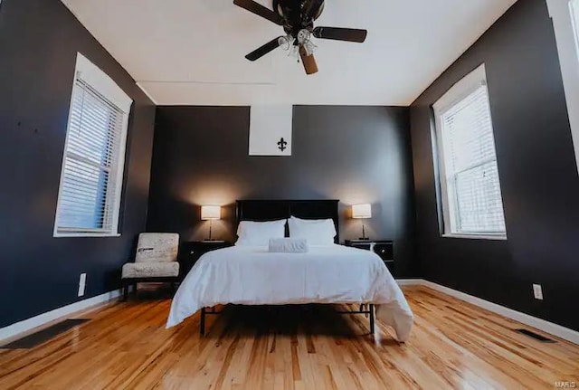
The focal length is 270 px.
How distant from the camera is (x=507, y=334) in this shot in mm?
2174

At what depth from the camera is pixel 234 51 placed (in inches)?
128

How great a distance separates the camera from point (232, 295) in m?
2.07

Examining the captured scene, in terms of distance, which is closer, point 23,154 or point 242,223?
point 23,154

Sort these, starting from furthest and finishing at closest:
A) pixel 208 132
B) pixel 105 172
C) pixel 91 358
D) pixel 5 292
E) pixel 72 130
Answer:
pixel 208 132 → pixel 105 172 → pixel 72 130 → pixel 5 292 → pixel 91 358

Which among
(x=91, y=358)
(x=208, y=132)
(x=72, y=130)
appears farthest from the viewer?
(x=208, y=132)

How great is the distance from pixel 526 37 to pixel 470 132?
1092mm

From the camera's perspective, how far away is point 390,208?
447cm

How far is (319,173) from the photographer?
179 inches

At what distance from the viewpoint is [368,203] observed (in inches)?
177

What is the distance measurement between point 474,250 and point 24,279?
441cm

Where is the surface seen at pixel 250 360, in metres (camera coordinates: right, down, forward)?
(-0.25, 1.05, 1.72)

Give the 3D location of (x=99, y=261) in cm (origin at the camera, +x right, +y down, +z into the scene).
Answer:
(-220, 77, 313)

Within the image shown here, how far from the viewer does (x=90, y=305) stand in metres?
2.96

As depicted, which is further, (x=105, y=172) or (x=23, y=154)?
(x=105, y=172)

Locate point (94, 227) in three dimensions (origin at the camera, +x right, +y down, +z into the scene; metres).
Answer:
(-2.31, 0.39, 3.22)

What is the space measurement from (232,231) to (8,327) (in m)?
2.63

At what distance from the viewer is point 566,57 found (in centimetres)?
208

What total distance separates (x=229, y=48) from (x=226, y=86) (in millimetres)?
858

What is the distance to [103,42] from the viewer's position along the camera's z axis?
313 centimetres

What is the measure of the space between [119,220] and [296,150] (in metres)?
2.78

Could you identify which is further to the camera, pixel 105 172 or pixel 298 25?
pixel 105 172

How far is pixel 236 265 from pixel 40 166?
1.95 m
